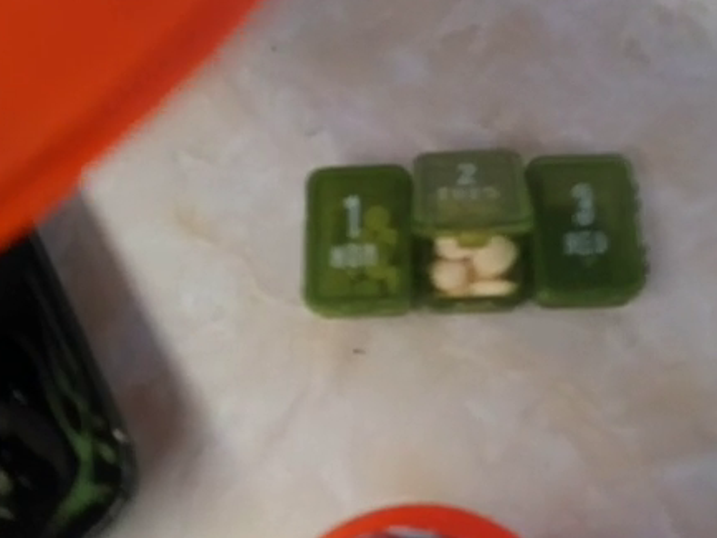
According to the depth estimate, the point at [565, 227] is 0.211 m from the camera.
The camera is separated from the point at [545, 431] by 0.218 m.
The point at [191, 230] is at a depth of 0.256 m.
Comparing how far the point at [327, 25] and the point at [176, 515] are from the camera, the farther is the point at [327, 25].
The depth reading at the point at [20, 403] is 0.228 m.
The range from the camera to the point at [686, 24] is 0.257 m.
